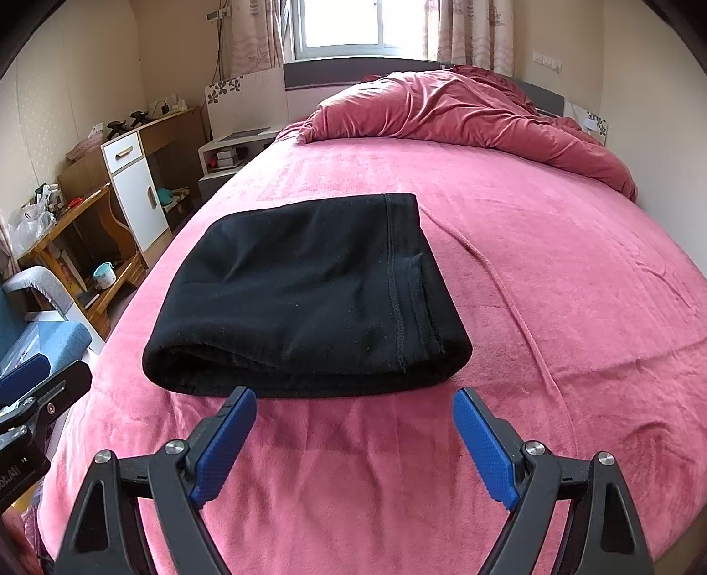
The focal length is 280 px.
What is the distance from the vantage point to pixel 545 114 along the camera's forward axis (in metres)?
1.301

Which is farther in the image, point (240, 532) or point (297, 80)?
point (297, 80)

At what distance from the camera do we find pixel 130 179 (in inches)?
39.09

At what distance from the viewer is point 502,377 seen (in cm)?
22.8

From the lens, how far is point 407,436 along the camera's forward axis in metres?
0.197

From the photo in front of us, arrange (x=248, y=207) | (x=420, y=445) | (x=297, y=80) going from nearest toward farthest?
(x=420, y=445) → (x=248, y=207) → (x=297, y=80)

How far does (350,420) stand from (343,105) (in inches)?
40.64

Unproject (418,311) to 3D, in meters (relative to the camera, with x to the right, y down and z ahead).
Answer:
(0.048, 0.018, 0.205)

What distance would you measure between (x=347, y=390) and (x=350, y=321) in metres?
0.060

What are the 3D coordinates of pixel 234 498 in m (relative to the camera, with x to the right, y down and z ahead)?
(-0.096, 0.163, 0.159)

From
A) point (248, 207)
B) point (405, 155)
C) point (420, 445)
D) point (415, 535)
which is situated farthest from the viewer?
point (405, 155)

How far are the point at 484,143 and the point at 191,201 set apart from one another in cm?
179.7

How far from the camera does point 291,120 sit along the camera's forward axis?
1506mm

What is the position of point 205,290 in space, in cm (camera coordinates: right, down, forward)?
(-13.9, 0.1, 23.8)

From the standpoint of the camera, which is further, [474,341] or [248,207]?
[248,207]

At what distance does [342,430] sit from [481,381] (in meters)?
0.132

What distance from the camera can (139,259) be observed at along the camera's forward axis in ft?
3.611

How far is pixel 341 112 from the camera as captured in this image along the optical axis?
0.887m

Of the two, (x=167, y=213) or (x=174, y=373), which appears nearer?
(x=174, y=373)

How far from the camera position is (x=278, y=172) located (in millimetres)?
681

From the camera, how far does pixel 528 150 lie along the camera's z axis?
33.45 inches

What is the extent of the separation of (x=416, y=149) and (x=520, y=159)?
429mm

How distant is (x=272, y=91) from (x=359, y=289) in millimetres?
1725
